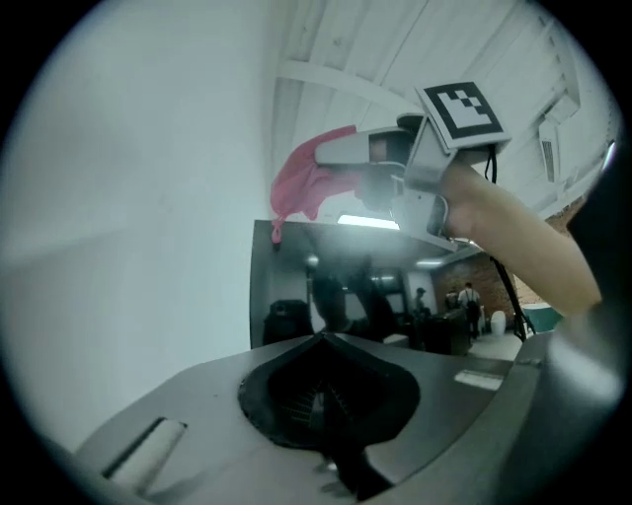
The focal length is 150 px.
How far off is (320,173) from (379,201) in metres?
0.076

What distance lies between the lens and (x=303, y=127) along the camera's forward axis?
39.69 inches

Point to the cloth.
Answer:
[306, 179]

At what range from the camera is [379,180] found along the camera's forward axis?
0.136 m

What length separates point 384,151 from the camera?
4.37 inches

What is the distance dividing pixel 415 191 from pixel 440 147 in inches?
1.54

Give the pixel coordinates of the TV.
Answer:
[325,295]

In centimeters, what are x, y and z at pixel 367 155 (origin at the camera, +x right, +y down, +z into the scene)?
(4.3, -8.9, 11.7)

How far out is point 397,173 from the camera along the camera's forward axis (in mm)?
117

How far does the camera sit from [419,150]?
3.25 inches

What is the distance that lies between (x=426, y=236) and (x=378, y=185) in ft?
0.231

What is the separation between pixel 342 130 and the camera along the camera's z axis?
5.67 inches

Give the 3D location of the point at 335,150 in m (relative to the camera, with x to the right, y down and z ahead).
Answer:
(0.015, -0.103, 0.130)

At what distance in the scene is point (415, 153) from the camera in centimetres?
8.5

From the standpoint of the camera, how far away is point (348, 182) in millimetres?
157
